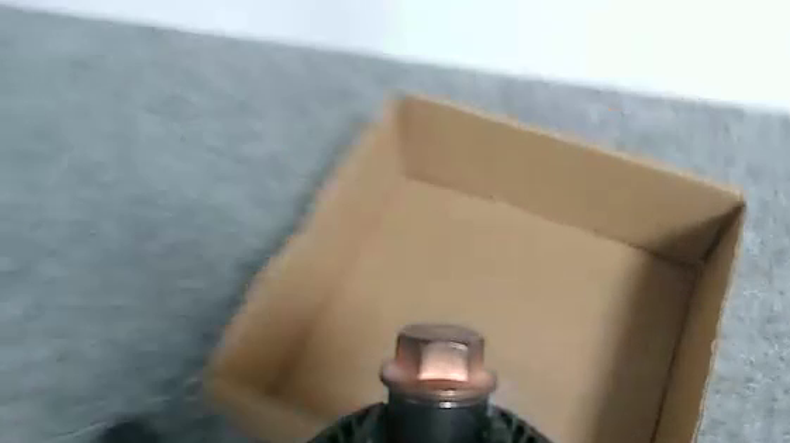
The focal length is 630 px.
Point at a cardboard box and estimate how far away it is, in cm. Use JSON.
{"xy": [586, 256], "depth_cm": 30.3}
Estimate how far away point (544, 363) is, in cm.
27.2
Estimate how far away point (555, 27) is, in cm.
34.0
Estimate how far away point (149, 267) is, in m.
0.290
